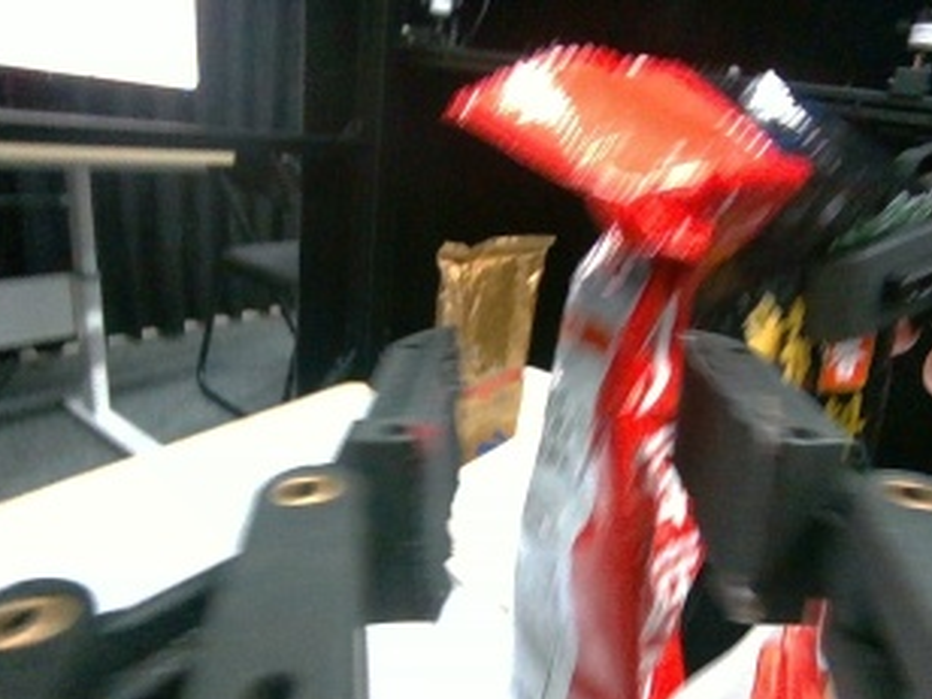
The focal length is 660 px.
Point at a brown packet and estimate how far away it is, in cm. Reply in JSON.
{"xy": [491, 270], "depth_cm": 38.3}
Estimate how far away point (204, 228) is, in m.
2.231
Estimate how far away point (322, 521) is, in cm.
6.6
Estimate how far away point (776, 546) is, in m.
0.078
